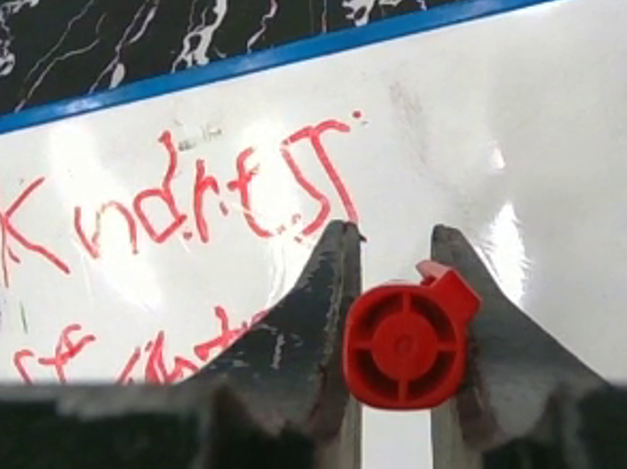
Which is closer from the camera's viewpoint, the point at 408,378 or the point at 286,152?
the point at 408,378

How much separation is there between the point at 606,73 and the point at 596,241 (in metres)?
0.04

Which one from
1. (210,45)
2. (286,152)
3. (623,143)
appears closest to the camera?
(623,143)

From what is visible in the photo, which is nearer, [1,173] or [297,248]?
[297,248]

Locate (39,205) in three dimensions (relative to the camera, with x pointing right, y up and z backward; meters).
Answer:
(-0.088, 0.010, -0.283)

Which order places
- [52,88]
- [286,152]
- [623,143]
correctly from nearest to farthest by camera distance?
1. [623,143]
2. [286,152]
3. [52,88]

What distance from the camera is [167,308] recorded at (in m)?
0.27

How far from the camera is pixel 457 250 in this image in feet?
0.42

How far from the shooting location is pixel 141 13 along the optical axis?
1.725ft

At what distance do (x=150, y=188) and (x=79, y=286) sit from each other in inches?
1.73

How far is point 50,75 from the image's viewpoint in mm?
537

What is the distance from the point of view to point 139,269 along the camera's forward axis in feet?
0.90

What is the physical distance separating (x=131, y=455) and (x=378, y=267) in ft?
0.68

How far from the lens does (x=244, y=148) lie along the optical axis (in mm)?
250

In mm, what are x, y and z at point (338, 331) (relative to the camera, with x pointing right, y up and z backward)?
(3, -11, -97)

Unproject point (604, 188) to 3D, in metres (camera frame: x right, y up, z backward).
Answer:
(0.076, 0.012, -0.211)

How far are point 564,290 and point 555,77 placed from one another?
57mm

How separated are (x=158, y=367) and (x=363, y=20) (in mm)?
237

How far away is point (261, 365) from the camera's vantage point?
3.47 inches

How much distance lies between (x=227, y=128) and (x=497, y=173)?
0.08 metres

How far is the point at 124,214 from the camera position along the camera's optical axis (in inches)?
10.67

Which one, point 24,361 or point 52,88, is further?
point 52,88

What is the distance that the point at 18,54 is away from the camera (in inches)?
22.11
